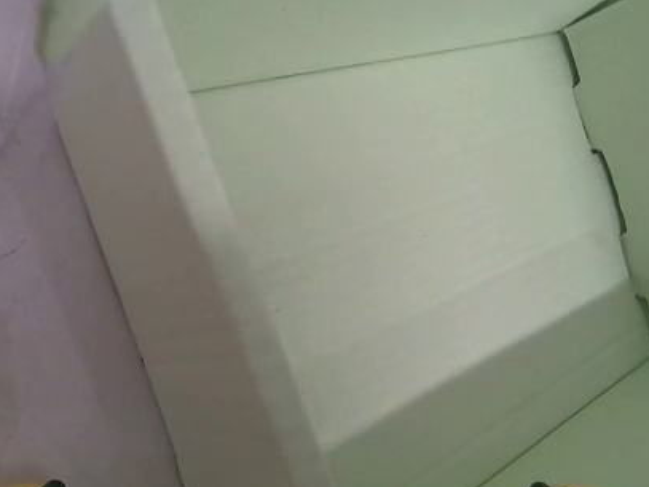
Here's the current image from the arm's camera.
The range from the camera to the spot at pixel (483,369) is 15.0 cm.
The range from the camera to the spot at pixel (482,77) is 16.8 cm.
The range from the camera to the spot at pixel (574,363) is 17.0 cm.
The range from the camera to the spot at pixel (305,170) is 13.1 cm.
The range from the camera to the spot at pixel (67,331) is 9.9 cm.
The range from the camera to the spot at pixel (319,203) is 13.2 cm.
